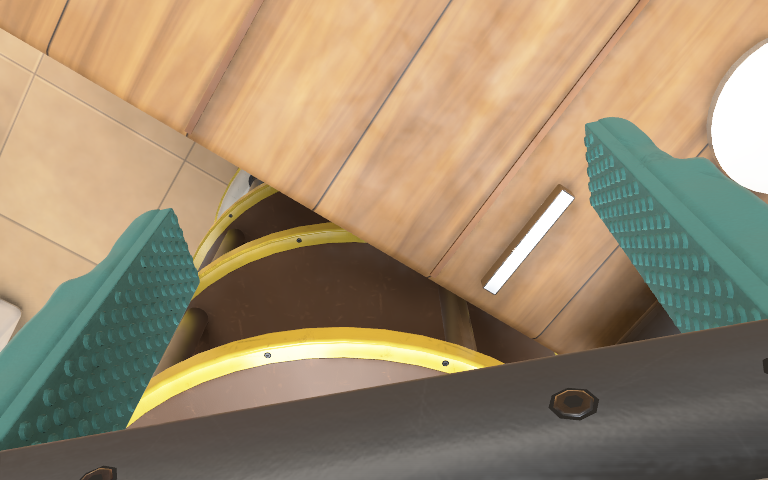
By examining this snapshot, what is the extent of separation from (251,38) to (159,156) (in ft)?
3.045

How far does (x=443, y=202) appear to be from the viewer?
2.053 ft

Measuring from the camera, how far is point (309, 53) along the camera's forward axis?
0.570m

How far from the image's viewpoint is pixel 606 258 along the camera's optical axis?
650 mm

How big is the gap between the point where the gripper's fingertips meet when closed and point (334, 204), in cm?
44.4

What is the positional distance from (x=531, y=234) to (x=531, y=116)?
10.7 cm

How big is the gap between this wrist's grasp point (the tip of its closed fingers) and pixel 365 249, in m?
0.581

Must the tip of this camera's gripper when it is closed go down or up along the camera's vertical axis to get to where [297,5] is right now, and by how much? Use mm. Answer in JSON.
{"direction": "up", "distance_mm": 181}

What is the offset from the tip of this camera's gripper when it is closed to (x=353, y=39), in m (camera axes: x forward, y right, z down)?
(0.379, -0.025, -0.157)

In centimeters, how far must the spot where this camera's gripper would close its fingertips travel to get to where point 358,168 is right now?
43.1

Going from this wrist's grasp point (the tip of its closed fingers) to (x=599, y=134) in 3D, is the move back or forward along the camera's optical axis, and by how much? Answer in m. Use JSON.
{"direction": "back", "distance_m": 0.021}

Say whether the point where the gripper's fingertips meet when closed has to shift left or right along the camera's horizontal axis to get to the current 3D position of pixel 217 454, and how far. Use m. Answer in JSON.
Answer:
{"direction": "left", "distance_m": 0.017}

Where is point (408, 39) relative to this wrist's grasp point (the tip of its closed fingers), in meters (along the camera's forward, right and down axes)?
(0.379, 0.021, -0.157)

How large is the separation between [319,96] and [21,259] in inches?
47.80

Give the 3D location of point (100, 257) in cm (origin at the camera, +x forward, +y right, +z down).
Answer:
(152.0, -63.2, 3.9)

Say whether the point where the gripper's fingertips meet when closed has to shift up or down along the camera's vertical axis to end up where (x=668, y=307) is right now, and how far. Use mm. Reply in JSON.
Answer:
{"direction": "down", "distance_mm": 22}

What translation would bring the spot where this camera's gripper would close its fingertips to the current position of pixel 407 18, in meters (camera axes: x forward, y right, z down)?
(0.372, 0.020, -0.172)

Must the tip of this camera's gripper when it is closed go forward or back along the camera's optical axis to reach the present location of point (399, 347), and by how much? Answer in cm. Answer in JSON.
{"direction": "forward", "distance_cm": 37.0}

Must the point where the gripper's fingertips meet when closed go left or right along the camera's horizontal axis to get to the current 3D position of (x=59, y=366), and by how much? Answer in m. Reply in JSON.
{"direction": "left", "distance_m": 0.057}

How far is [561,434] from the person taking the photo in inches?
2.52
